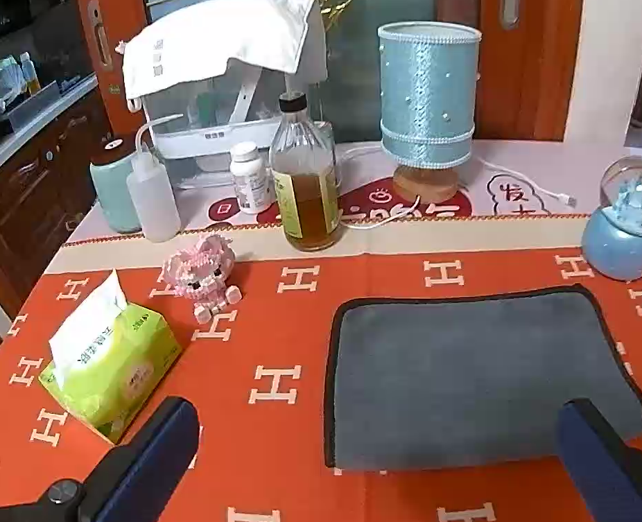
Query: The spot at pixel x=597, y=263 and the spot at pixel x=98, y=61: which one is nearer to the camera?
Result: the spot at pixel x=597, y=263
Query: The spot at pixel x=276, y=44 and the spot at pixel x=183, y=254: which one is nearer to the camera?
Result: the spot at pixel x=183, y=254
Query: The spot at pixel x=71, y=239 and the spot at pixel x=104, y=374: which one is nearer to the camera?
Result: the spot at pixel x=104, y=374
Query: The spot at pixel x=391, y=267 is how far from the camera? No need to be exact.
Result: 51 cm
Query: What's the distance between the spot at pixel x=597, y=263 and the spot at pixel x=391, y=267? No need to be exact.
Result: 26 cm
